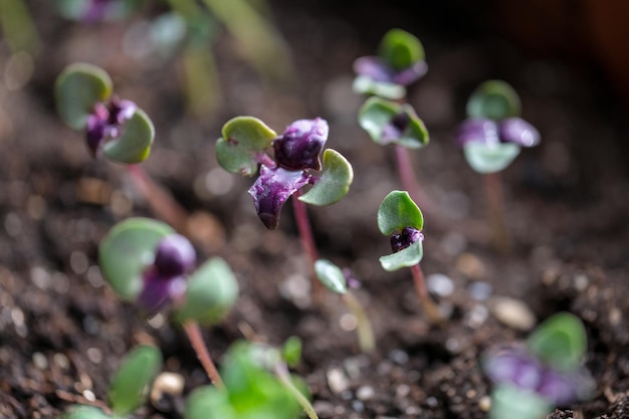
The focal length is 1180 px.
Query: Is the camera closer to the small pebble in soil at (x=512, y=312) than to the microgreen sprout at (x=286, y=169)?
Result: no
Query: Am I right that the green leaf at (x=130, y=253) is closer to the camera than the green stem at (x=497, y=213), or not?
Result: yes
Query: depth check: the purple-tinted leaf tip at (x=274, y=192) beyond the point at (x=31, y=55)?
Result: no
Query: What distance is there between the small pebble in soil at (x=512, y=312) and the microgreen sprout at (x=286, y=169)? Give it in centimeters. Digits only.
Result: 4.7
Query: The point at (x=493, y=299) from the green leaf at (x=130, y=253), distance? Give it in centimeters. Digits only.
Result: 5.6
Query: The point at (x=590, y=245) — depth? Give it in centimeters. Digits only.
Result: 18.1
